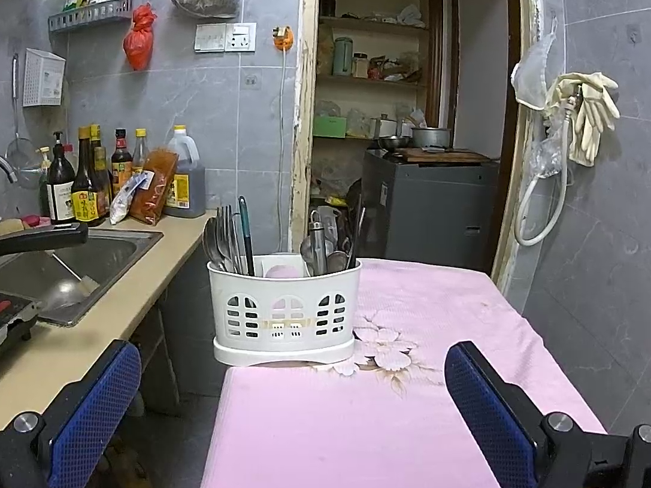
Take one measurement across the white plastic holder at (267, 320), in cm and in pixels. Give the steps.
Real span: about 17.6 cm
Edges: (214, 311), (356, 306)
Span in the image = sqrt((356 - 214)^2 + (311 - 306)^2) = 142 px
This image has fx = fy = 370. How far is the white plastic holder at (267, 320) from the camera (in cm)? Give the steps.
Distance from the camera = focal length * real span / span in the image = 370 * 17.6 / 142 = 45.9 cm
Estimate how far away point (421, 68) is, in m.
2.081
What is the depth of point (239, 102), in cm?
96.7
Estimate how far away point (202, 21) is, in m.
0.881
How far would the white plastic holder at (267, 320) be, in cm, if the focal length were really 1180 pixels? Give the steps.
Distance from the camera = focal length * real span / span in the image = 1180 * 17.6 / 142 = 146.3 cm
